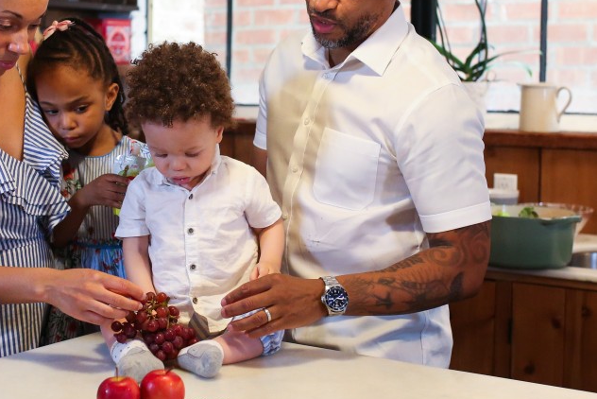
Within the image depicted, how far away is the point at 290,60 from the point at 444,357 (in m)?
0.66

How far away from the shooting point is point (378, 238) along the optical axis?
197 cm

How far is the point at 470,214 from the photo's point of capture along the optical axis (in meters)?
1.88

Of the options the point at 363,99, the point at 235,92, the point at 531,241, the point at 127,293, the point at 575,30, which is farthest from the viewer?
the point at 235,92

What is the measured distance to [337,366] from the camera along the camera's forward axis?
176cm

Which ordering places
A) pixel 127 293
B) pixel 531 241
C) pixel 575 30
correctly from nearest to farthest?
pixel 127 293 → pixel 531 241 → pixel 575 30

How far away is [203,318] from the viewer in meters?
1.81

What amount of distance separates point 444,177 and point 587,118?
2276mm

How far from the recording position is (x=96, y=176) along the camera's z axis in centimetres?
220

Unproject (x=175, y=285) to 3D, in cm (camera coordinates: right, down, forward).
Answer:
(-22, 15, 190)

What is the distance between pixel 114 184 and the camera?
200cm

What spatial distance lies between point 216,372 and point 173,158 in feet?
1.35

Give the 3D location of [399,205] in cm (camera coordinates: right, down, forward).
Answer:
(18, 1, 196)

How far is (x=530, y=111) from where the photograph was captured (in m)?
3.73

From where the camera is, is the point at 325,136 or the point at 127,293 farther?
the point at 325,136

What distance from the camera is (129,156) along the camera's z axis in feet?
6.97

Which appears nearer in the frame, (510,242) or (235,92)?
(510,242)

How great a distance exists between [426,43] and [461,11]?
7.32 feet

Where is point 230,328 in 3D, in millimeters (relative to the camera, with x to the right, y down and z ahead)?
(-111, 209, 1734)

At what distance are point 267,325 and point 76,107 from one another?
681 mm

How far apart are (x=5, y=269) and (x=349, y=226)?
0.63 metres

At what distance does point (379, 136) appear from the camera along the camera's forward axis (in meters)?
1.95

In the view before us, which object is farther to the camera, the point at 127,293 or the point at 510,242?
the point at 510,242
